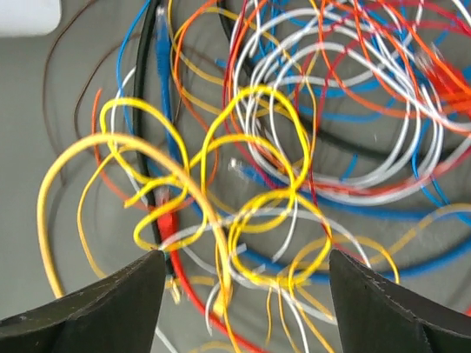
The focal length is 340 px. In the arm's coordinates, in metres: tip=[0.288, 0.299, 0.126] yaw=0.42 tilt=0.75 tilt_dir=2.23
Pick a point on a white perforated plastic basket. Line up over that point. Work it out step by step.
White perforated plastic basket: at (1, 17)
Going straight down, the gripper lands at: (277, 220)
Offset right in the picture ≈ -0.191 m
Offset up in the picture ≈ 0.138 m
Picture right, in the arm's axes = (cos(yaw), sin(yaw)) = (cos(0.42), sin(0.42)) = (0.913, 0.408)
Picture up, in the arm's axes = (-sin(yaw), cos(yaw)) = (-0.408, 0.913)
Move = offset right * picture right + offset up * picture up = -0.191 * (0.913, 0.408) + 0.138 * (-0.408, 0.913) = (-0.231, 0.048) m
Goal = tip + move = (0.288, 0.299) + (-0.231, 0.048) = (0.057, 0.347) m
Distance to move = sqrt((-0.231)^2 + 0.048^2) = 0.236 m
Lined up before moving (within 0.02 m)? 0.236 >= 0.02, so no
